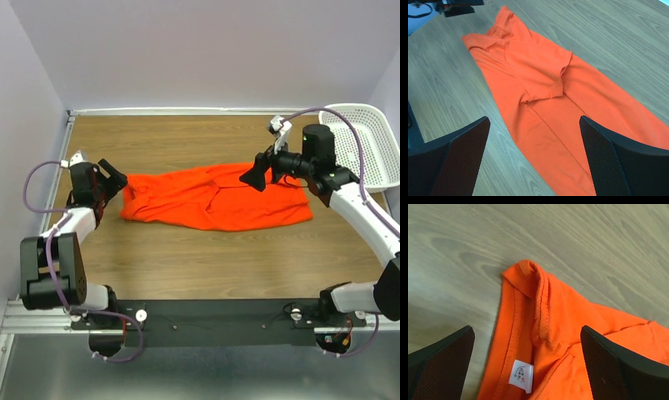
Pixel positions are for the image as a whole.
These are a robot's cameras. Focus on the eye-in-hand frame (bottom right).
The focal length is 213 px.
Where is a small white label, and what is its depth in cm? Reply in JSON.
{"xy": [521, 376], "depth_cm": 21.8}
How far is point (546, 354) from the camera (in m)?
0.212
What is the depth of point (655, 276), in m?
0.372
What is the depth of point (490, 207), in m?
0.212
